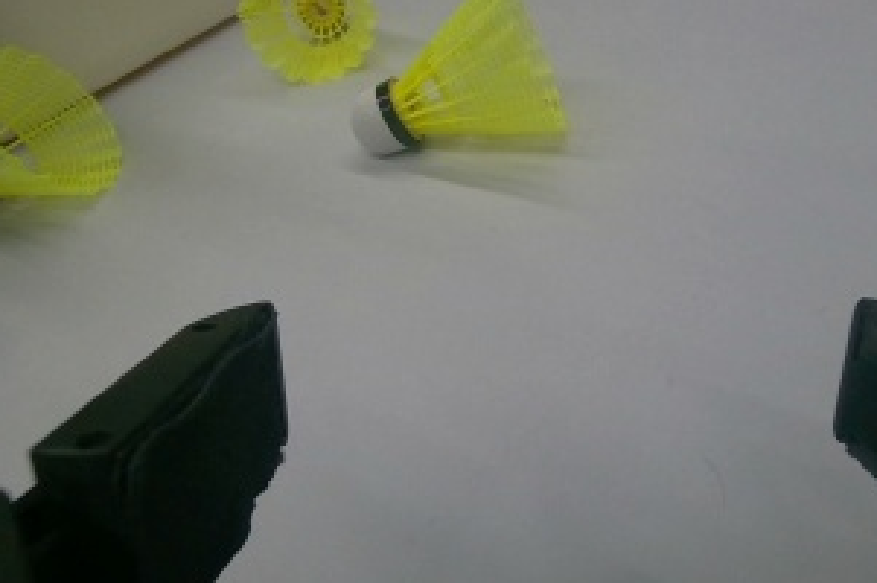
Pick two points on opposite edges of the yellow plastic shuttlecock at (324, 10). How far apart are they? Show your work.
Real span ≈ 6.4 cm
Edges: (240, 10), (374, 10)
Span in the image = 374 − 240 = 134 px
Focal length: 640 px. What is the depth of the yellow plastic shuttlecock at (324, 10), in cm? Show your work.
Depth = focal length × real span ÷ span in the image = 640 × 6.4 ÷ 134 = 30.6 cm
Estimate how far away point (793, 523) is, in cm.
13.1
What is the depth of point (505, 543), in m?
0.138
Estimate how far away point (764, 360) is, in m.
0.161
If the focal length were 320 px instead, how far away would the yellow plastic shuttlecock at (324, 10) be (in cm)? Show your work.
Depth = focal length × real span ÷ span in the image = 320 × 6.4 ÷ 134 = 15.3 cm
